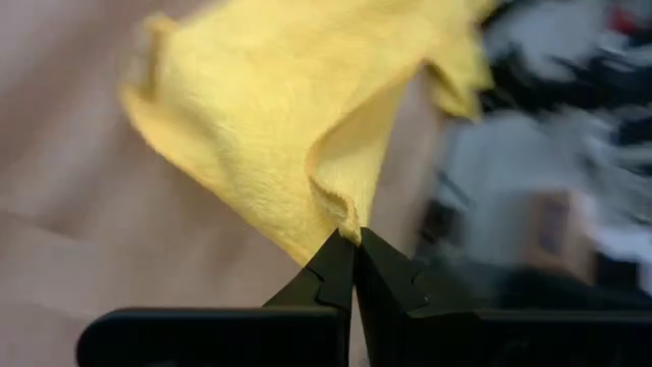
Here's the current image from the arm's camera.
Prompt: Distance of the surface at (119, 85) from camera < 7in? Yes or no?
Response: No

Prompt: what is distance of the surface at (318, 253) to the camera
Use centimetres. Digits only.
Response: 8.4

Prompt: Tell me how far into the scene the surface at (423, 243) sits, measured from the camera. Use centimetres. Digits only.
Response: 44.6

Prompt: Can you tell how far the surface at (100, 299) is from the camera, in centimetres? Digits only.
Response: 21.4

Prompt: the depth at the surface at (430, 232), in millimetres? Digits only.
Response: 458

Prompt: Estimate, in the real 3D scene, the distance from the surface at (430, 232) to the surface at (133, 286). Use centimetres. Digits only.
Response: 36.0

